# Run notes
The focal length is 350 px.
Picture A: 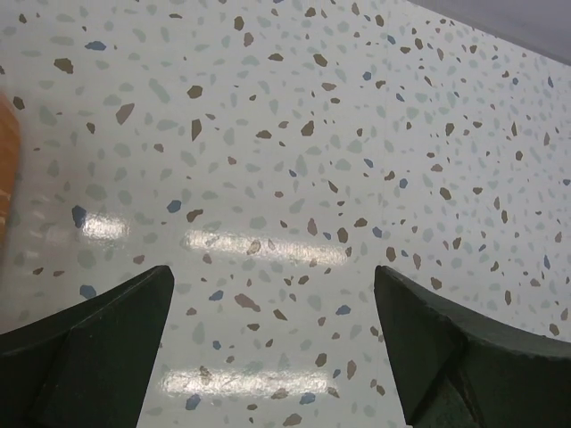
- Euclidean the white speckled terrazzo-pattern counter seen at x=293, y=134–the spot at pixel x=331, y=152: 53 millimeters
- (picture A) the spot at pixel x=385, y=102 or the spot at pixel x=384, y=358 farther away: the spot at pixel x=385, y=102
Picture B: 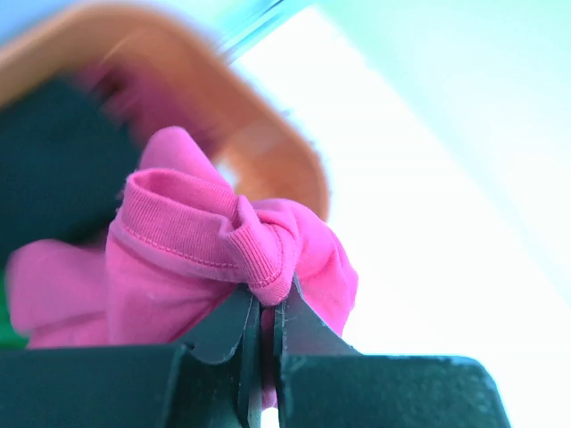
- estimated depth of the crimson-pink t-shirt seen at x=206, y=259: 105 millimeters
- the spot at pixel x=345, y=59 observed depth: 565 millimeters
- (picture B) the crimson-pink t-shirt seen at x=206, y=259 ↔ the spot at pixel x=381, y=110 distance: 538 millimeters
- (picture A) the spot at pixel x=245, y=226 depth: 385 millimeters
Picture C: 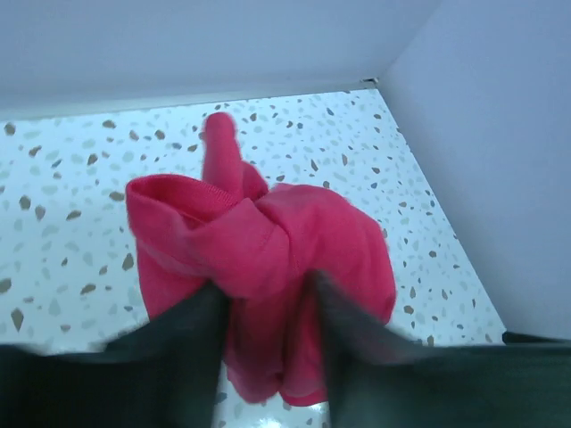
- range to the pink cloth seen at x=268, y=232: 126 millimeters
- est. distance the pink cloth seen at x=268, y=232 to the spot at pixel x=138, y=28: 485 millimeters
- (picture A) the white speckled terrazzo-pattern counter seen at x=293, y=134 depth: 425 millimeters
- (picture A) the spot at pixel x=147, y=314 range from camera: 122 millimeters
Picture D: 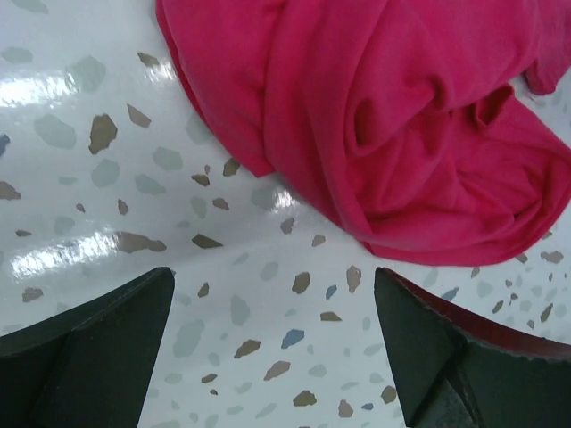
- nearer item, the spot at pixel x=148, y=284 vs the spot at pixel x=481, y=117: the spot at pixel x=148, y=284
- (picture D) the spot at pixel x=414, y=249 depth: 212 millimeters
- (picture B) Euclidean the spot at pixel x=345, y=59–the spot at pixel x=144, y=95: 370 millimeters
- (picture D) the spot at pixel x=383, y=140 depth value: 151 millimeters
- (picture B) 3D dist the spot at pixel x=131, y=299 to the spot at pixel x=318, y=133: 452 millimeters
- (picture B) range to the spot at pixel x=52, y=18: 233 millimeters
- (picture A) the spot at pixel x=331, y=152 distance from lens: 438 millimeters
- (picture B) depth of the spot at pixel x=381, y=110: 577 millimeters
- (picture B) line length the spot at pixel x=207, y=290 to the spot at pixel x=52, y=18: 244 millimeters
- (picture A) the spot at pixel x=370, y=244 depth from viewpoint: 433 millimeters
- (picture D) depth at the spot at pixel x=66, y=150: 170 millimeters
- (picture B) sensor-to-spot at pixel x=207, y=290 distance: 106 millimeters
